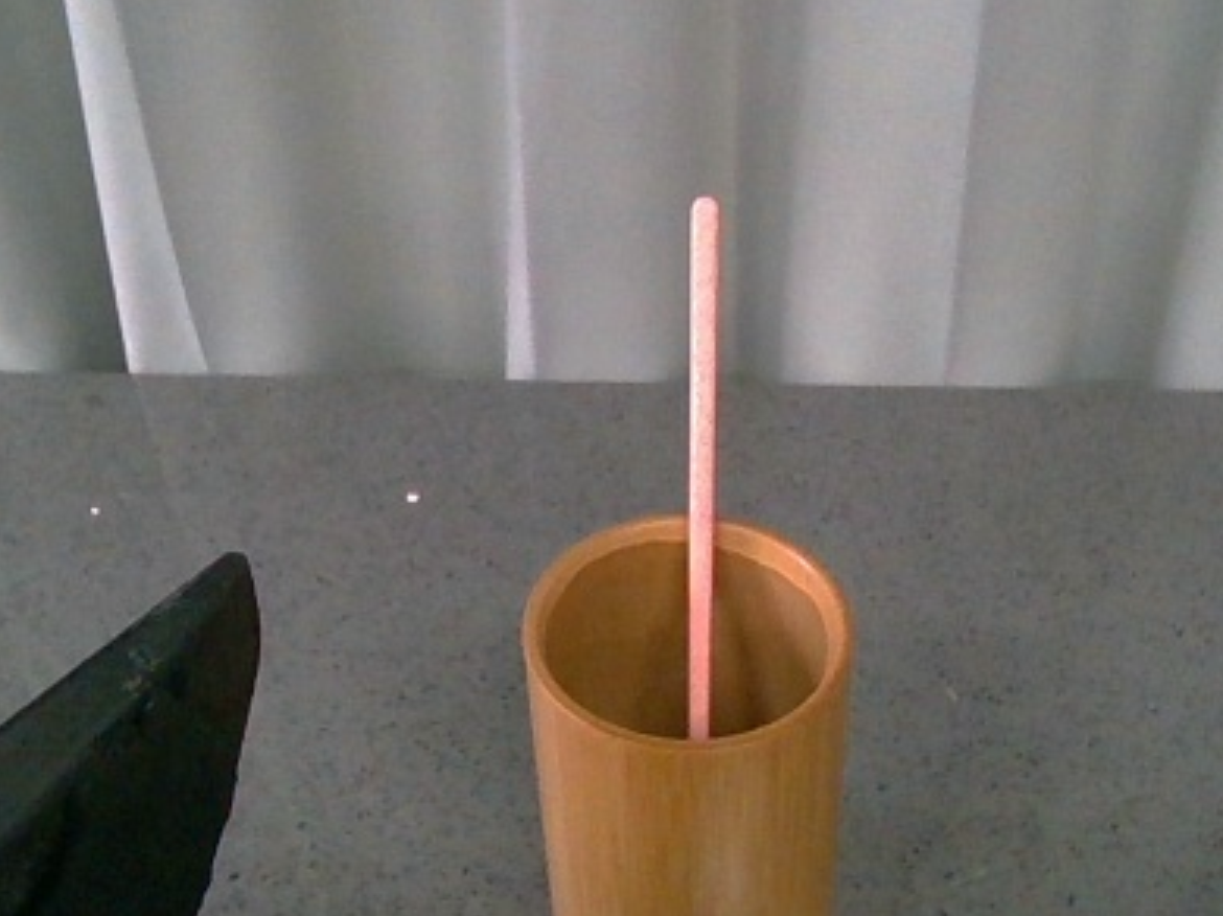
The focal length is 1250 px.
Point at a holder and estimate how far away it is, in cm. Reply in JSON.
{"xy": [691, 788], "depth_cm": 28.7}
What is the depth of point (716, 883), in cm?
30.4
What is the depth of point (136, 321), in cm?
64.5
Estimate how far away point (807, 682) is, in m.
0.33
